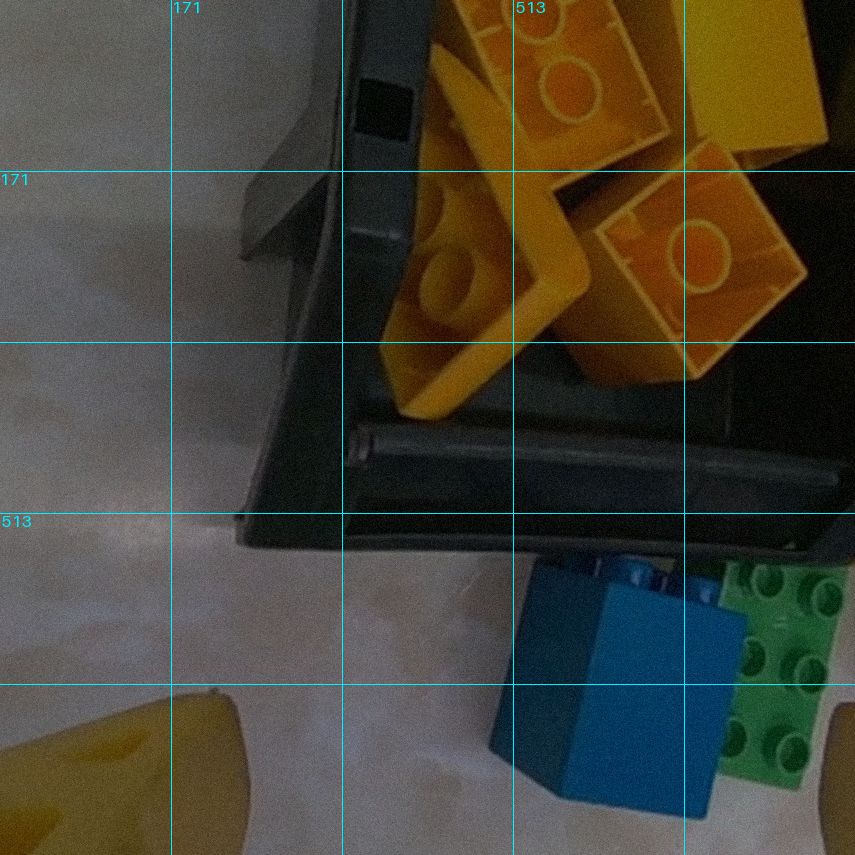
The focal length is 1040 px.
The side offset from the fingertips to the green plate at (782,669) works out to 0.051 m to the right.
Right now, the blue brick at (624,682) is 0.095 m from the gripper tips.
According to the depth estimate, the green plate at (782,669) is 0.214 m from the camera.
